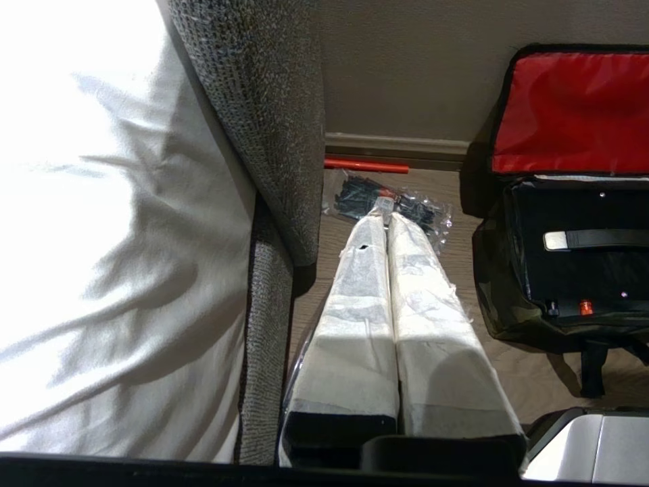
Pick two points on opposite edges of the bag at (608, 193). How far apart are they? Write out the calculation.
True size ≈ 50.4 cm
Opposite edges: (587, 397), (624, 46)
Size in the image = √((624 - 587)² + (397 - 46)²) = 353 px
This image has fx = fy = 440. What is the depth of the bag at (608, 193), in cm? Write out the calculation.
Depth = focal length · true size / size in the image = 440 · 50.4 / 353 = 62.8 cm
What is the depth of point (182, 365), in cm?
26.2
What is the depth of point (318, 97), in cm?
55.5
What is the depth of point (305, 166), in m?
0.482
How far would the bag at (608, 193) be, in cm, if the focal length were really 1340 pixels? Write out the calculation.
Depth = focal length · true size / size in the image = 1340 · 50.4 / 353 = 191.3 cm
